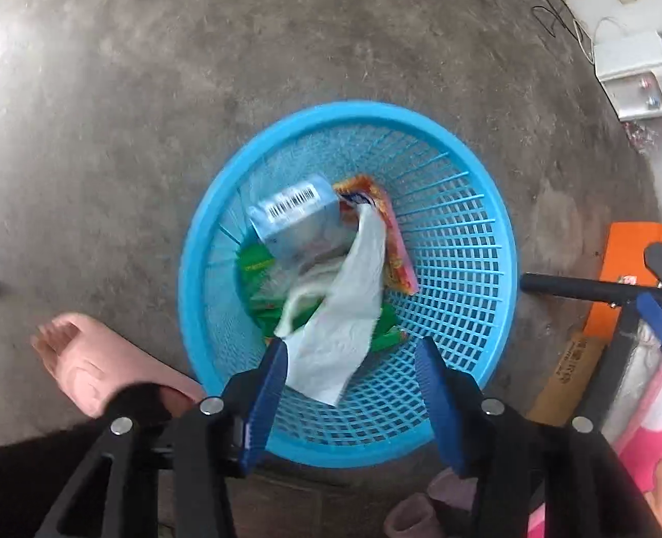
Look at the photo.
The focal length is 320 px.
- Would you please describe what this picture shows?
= A two-fingered gripper is held above a round blue plastic basket containing crumpled white tissue, a small box and colourful wrappers, on a grey floor with a person's foot in a pink shoe nearby.
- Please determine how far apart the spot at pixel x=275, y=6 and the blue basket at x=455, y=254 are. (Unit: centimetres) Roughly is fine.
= 41
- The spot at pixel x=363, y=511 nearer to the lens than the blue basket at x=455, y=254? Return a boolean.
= false
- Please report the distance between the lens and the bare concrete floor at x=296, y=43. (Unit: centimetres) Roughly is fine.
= 34
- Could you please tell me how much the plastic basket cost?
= Sorry, the photo can't show that.
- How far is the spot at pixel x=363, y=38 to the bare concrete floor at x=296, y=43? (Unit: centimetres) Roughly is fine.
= 10
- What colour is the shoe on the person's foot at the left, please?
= The shoe is pink.
